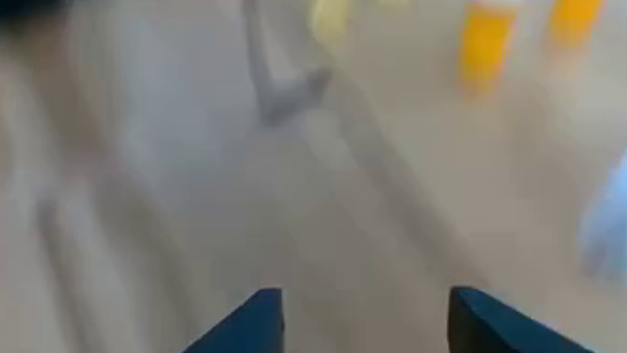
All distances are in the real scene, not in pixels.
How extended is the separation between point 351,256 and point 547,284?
18.9 centimetres

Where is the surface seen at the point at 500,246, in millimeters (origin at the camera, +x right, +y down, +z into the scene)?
(81, 31, 261)

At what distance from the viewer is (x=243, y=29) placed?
1.812 feet

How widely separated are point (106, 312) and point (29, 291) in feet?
0.197

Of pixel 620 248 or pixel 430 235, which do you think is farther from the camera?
pixel 430 235

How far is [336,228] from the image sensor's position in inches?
17.29

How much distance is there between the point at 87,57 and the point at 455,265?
36.4 cm

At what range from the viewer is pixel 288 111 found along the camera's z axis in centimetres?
50.0

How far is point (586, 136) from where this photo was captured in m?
0.292

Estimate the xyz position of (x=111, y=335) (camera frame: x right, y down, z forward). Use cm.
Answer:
(-13.5, 10.7, 40.2)

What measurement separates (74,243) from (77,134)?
10.1 cm

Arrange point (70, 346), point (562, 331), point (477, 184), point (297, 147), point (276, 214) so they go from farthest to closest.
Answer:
point (297, 147) > point (276, 214) > point (70, 346) > point (477, 184) > point (562, 331)

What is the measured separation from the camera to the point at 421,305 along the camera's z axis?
0.404m

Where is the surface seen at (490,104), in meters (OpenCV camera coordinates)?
(0.089, -0.036, 0.304)

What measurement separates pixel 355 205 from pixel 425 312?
0.310ft

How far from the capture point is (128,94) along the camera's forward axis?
0.517 m

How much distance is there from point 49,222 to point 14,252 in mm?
32

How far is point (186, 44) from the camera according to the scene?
0.545 metres

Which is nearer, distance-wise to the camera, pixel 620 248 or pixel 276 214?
pixel 620 248

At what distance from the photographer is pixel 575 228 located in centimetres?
26.5

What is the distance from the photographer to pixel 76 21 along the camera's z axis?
568 mm

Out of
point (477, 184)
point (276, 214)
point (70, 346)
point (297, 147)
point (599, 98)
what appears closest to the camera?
point (477, 184)

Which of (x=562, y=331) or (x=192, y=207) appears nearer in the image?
(x=562, y=331)
